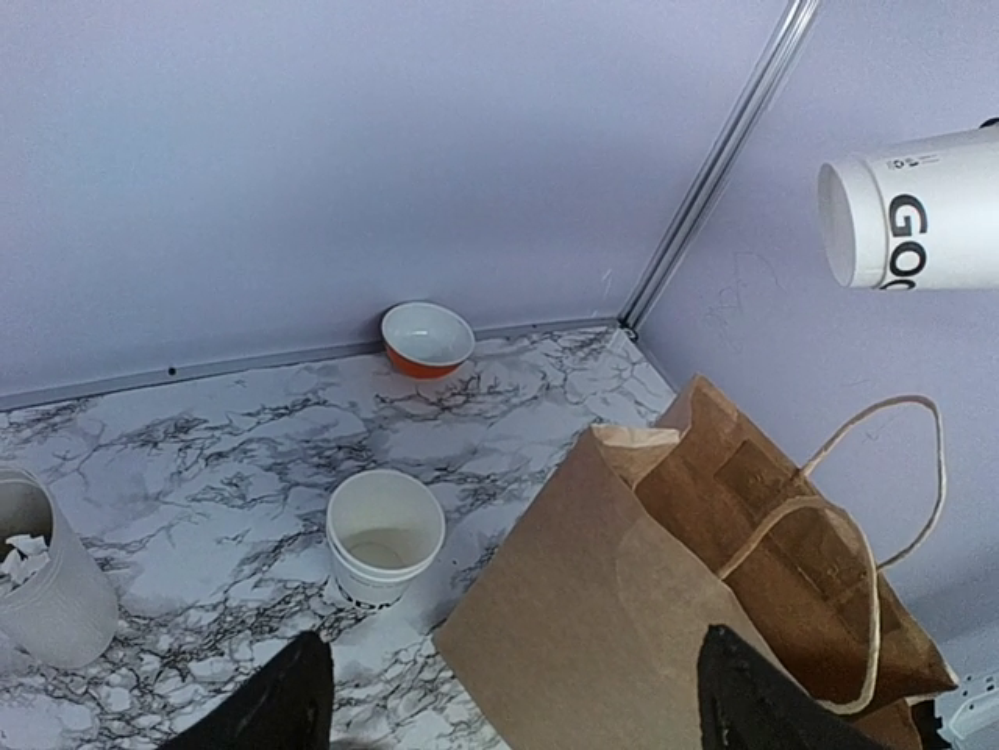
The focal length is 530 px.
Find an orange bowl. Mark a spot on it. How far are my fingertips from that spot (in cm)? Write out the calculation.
Where the fingertips would meet: pixel (514, 659), depth: about 9.3 cm
Orange bowl: pixel (428, 339), depth: about 68.4 cm
Forward = object depth - fingertip depth = 68.4 - 9.3 = 59.1 cm
Right of the fingertips: about -10.6 cm
Down from the fingertips: about -11.2 cm
Straight-line distance = sqrt(forward^2 + right^2 + down^2) = sqrt(59.1^2 + (-10.6)^2 + (-11.2)^2) = 61.1 cm
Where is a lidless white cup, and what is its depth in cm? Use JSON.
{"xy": [383, 514], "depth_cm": 41.4}
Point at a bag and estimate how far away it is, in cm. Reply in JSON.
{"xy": [622, 542], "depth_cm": 22.8}
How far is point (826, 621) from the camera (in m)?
0.27
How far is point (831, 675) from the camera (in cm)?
26.7
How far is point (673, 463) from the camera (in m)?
0.34
